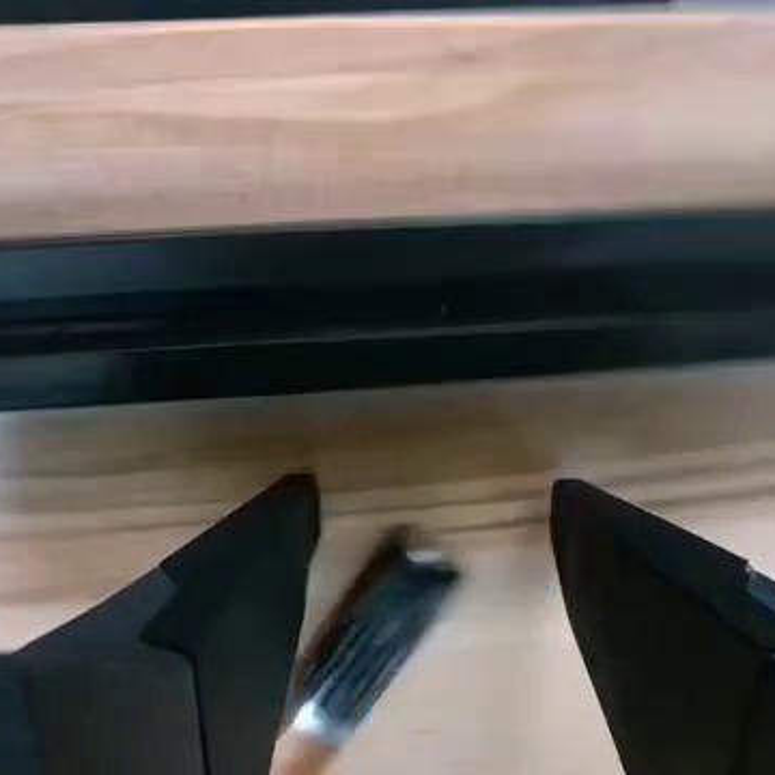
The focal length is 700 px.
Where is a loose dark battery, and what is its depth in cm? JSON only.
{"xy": [371, 644], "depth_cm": 10.7}
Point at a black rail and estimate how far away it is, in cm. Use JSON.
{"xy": [328, 302], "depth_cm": 8.0}
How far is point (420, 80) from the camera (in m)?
0.09
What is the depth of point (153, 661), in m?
0.05
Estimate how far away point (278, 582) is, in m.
0.08
